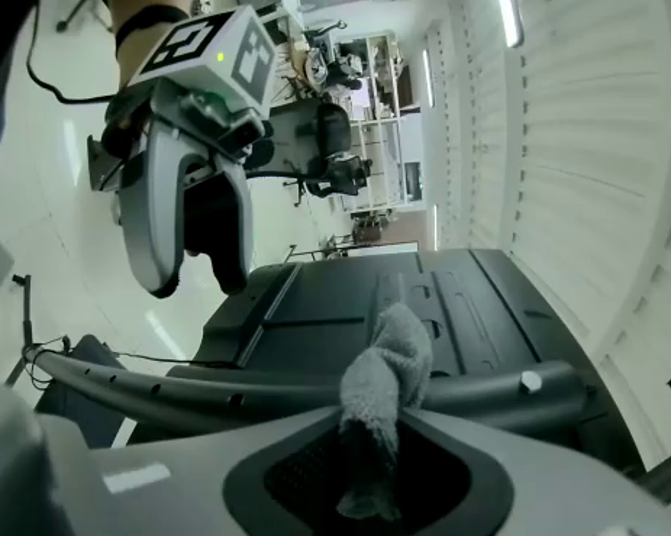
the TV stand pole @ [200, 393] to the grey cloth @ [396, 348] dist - 15.0 cm
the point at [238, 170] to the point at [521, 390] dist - 26.2 cm
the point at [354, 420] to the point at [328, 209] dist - 492.4 cm
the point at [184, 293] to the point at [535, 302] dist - 190.0 cm
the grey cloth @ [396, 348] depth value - 11.2 cm
